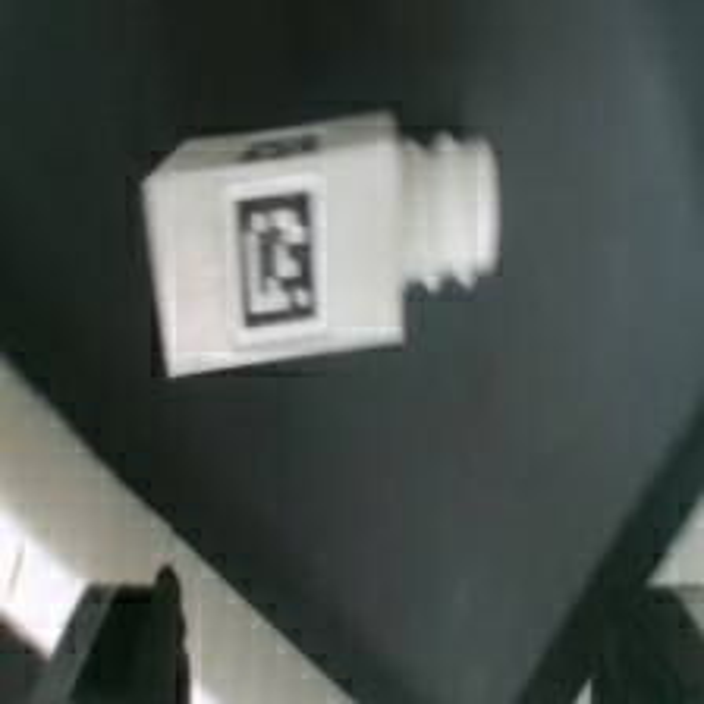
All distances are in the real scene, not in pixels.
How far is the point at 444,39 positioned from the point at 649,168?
2.61 inches

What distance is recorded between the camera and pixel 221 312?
0.426 ft

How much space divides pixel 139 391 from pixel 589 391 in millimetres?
150

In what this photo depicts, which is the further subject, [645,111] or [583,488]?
[583,488]

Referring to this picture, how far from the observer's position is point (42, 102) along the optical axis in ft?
0.483

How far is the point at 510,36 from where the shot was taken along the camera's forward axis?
5.62 inches

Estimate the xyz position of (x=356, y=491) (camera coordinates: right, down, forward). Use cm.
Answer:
(0.0, 2.9, 17.5)

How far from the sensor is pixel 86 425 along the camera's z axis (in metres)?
0.170

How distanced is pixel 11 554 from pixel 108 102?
0.253ft

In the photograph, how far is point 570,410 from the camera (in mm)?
167

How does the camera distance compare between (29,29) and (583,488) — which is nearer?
(29,29)

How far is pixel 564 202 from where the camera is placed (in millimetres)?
153

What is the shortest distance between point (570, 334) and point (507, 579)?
0.056m

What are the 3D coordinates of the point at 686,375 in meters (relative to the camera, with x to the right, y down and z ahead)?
(0.109, 0.005, 0.165)

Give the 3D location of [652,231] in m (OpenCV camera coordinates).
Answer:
(0.092, -0.020, 0.155)

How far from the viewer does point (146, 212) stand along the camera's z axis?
154 millimetres

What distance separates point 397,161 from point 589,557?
11.5cm

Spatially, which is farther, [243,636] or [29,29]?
[243,636]

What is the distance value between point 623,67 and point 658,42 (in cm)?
1.0

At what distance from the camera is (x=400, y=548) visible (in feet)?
0.588

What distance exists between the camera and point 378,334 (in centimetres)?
13.1
